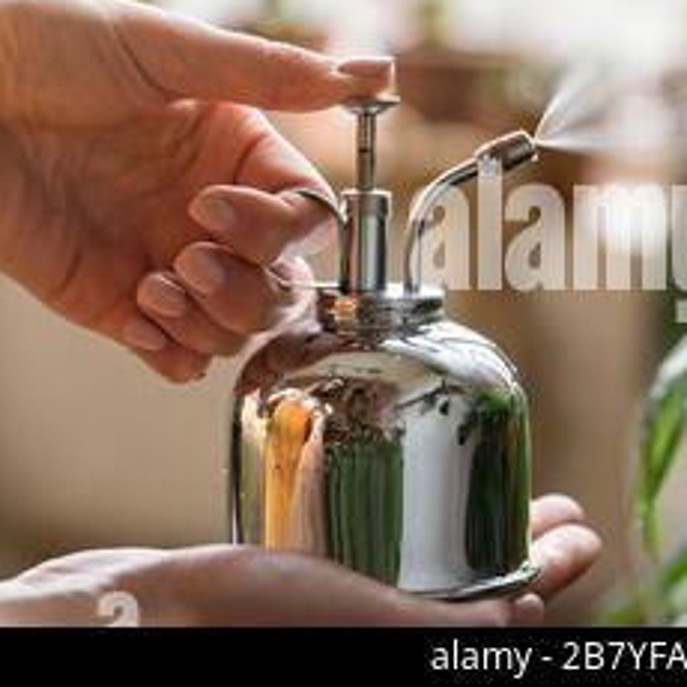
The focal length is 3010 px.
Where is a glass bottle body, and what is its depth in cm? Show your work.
Position in the image: (386, 452)
Edges: (237, 386), (527, 518)
Size in the image = √((527 − 237)² + (518 − 386)²) = 319 px
Actual size ≈ 8.0 cm
Depth = focal length × actual size / size in the image = 3010 × 8.0 / 319 = 75.5 cm
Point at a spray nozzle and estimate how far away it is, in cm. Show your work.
Position in the image: (452, 177)
Edges: (404, 288), (521, 129)
Size in the image = √((521 − 404)² + (288 − 129)²) = 197 px
Actual size ≈ 5.2 cm
Depth = focal length × actual size / size in the image = 3010 × 5.2 / 197 = 79.5 cm
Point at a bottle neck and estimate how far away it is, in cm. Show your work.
Position in the image: (380, 309)
Edges: (318, 312), (443, 306)
Size in the image = √((443 − 318)² + (312 − 306)²) = 125 px
Actual size ≈ 3.2 cm
Depth = focal length × actual size / size in the image = 3010 × 3.2 / 125 = 77.1 cm
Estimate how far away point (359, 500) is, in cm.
74.9
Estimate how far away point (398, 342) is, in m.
0.76
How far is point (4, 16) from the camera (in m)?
0.84
